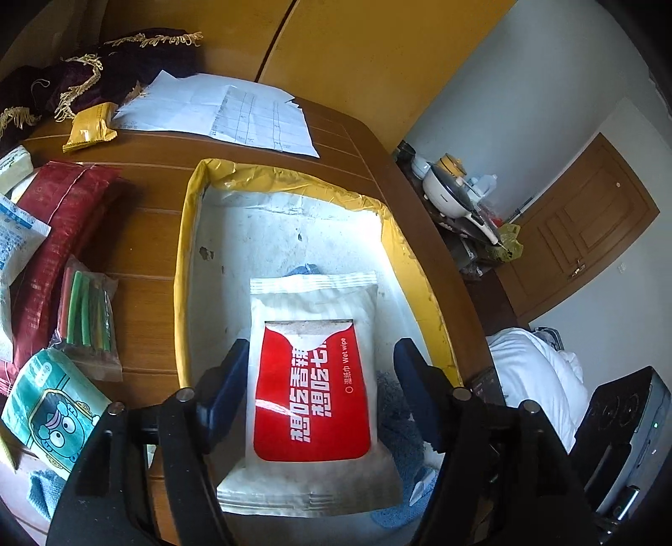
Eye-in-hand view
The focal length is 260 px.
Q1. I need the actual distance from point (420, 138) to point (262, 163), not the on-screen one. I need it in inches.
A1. 53.6 in.

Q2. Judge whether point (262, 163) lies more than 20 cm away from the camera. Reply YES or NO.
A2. YES.

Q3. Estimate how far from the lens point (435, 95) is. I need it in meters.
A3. 0.528 m.

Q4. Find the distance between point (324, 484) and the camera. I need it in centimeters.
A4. 7.0 cm.

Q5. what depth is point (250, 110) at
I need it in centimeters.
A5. 34.0 cm.

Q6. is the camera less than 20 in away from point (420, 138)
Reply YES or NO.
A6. NO.

